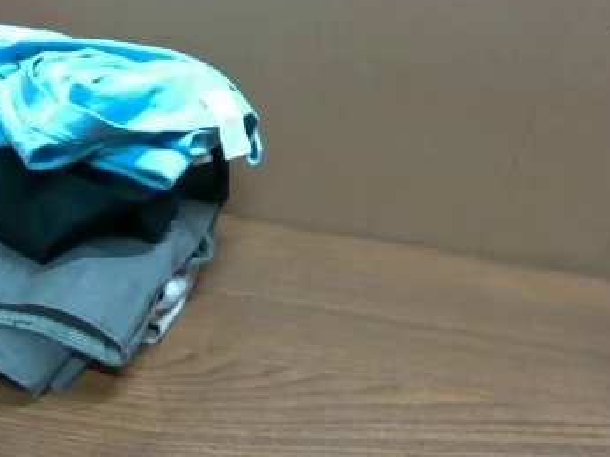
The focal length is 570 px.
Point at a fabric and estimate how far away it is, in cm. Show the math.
Pixel: (51, 208)
Edges: (40, 261), (48, 172)
Apparent size = sqrt((48 - 40)^2 + (261 - 172)^2) = 89 px
True size: about 5.1 cm
Depth = focal length * true size / apparent size = 570 * 5.1 / 89 = 32.7 cm
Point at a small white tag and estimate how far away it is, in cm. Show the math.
Pixel: (220, 102)
Edges: (215, 92), (242, 155)
Apparent size = sqrt((242 - 215)^2 + (155 - 92)^2) = 69 px
True size: about 4.5 cm
Depth = focal length * true size / apparent size = 570 * 4.5 / 69 = 37.2 cm
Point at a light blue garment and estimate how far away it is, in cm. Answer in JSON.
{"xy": [118, 104], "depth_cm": 33.6}
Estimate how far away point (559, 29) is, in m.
0.520
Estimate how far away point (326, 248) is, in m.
0.587
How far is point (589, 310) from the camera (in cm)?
56.2
